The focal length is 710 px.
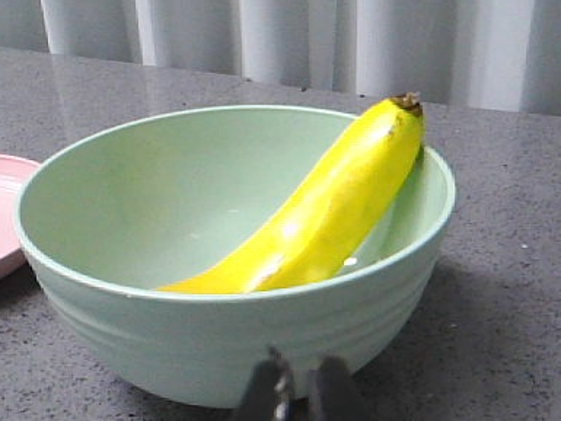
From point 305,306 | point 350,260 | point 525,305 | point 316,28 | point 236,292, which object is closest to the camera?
point 305,306

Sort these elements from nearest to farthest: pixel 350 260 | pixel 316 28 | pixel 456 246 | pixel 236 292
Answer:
pixel 236 292, pixel 350 260, pixel 456 246, pixel 316 28

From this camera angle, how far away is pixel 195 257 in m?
0.404

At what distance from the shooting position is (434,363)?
353mm

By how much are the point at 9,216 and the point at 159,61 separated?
38.7 centimetres

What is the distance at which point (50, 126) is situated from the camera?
671 millimetres

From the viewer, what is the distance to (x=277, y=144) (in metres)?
0.412

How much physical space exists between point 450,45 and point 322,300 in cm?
50.8

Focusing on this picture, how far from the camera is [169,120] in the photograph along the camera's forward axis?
1.325 ft

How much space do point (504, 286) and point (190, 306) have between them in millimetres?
231

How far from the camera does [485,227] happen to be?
47.4 cm

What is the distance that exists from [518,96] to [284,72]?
250mm

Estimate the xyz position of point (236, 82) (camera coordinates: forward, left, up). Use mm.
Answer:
(776, 47, 139)

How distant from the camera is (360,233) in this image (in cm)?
34.8

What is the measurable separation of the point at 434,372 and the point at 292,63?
49.7cm

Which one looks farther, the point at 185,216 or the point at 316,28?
the point at 316,28

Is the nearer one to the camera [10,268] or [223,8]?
[10,268]

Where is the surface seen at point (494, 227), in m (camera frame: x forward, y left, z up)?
(0.474, -0.143, -0.012)

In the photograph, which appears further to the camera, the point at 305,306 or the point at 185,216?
the point at 185,216

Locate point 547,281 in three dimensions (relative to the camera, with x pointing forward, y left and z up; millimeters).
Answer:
(415, -156, -42)

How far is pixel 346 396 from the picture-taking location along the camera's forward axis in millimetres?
96

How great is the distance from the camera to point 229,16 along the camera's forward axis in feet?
2.589

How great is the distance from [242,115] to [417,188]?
117 mm
